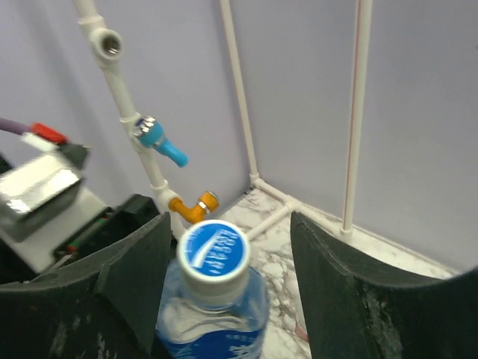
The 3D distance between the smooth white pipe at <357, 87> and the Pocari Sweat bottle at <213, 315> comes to 20.8 in.
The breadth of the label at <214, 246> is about 1.0 in.
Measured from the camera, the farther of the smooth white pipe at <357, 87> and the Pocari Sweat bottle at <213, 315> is the smooth white pipe.
